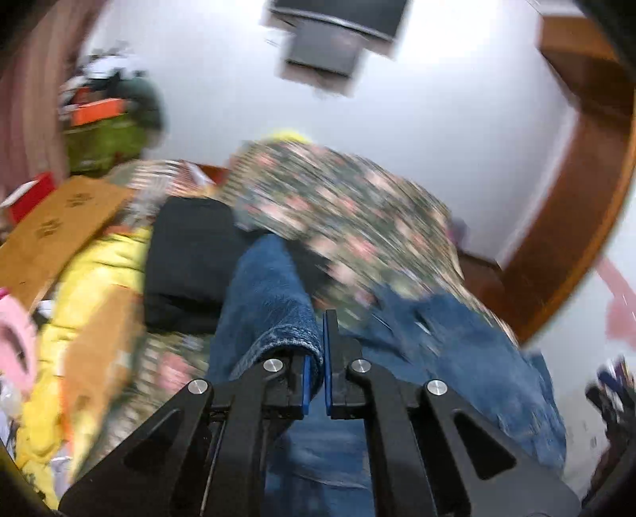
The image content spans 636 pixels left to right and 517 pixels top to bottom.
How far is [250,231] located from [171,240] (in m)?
0.18

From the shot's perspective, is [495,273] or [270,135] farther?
[495,273]

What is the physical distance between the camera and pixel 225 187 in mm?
531

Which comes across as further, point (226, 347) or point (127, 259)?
point (127, 259)

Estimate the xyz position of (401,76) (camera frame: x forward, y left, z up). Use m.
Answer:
(1.072, -0.480, 1.046)

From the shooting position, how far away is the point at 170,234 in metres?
0.33

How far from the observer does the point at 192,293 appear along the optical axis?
0.28 m

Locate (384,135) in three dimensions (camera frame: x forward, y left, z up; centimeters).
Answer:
(132.0, -40.2, 73.4)

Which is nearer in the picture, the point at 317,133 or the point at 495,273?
the point at 317,133

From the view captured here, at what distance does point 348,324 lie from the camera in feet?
1.08

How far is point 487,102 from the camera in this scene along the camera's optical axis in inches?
43.18

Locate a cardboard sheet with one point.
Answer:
[60,227]

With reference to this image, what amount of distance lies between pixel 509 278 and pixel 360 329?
88.92 inches

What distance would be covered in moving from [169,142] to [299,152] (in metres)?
1.17

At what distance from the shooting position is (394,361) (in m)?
0.28

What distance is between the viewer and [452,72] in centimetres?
100.7

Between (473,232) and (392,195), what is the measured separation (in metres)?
1.51

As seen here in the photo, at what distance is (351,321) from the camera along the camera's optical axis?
33.3cm
